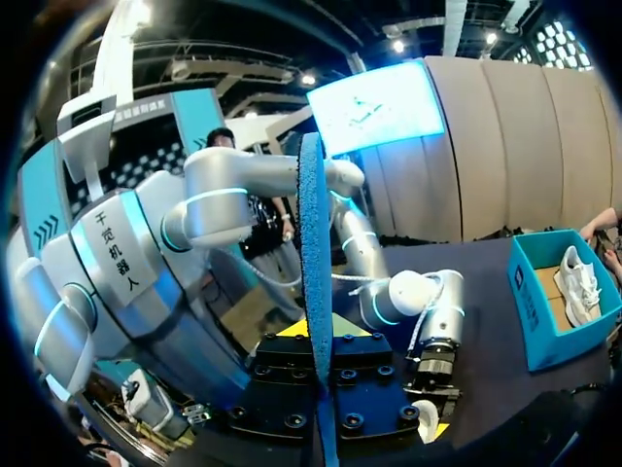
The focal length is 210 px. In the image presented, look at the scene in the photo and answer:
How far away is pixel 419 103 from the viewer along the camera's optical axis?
123.0 centimetres

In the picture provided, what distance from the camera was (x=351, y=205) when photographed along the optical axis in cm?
59.9

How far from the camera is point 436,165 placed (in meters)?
1.470

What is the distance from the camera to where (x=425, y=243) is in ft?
6.736

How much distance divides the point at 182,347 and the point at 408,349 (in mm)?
660

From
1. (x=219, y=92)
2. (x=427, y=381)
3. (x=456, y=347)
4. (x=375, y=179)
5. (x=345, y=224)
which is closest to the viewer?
(x=427, y=381)

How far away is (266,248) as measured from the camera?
1.372 m

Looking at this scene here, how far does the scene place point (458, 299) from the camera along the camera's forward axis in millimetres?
367

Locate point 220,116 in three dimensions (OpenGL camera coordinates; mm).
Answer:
(-1388, 1625, -2091)

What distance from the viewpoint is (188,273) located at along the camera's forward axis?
48.9 cm

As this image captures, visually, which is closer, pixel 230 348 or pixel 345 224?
pixel 345 224

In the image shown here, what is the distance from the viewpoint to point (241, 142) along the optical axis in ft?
8.959

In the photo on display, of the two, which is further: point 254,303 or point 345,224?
point 254,303

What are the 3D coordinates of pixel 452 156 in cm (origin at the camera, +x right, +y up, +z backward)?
(106.6, 69.6, -137.3)

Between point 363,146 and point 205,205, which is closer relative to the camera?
point 205,205

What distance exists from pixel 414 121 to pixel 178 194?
163.7 cm

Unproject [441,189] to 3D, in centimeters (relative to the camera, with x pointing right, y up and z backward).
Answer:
(103.0, 44.2, -156.3)

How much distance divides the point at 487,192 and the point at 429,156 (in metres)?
0.688

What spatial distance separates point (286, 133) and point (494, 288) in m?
2.587

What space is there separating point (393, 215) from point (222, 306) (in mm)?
2257

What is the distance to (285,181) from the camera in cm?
40.2

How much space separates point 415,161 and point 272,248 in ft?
4.550

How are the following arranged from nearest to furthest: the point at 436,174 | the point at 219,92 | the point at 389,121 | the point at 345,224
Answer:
the point at 345,224 → the point at 389,121 → the point at 436,174 → the point at 219,92
